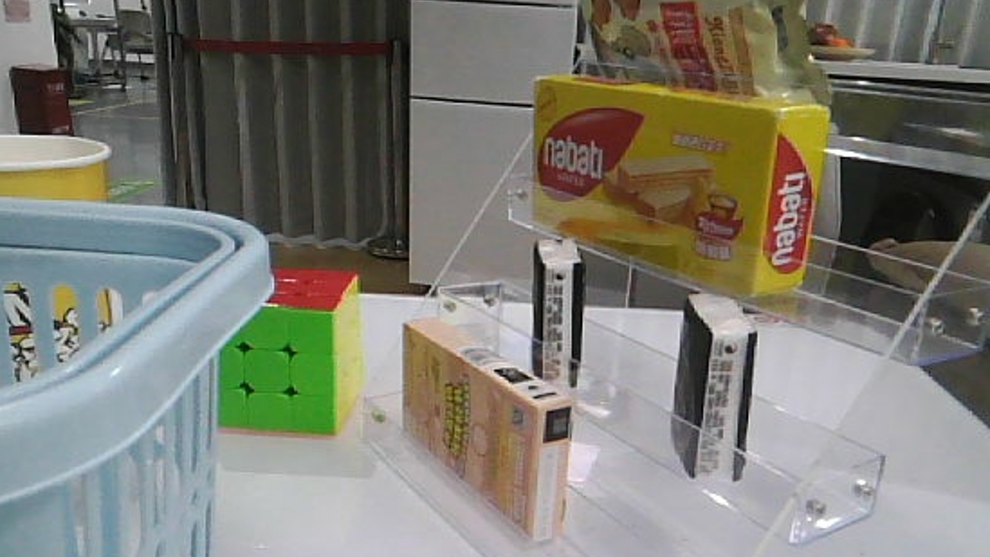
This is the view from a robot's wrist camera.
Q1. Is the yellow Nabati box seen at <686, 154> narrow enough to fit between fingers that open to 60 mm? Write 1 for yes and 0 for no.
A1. 0

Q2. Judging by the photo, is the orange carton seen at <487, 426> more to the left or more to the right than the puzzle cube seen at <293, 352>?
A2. right

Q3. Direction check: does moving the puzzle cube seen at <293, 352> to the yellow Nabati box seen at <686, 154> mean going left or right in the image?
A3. right

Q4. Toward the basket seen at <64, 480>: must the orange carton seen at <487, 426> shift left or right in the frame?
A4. left

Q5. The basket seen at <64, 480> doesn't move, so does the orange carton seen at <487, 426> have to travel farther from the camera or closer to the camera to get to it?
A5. closer

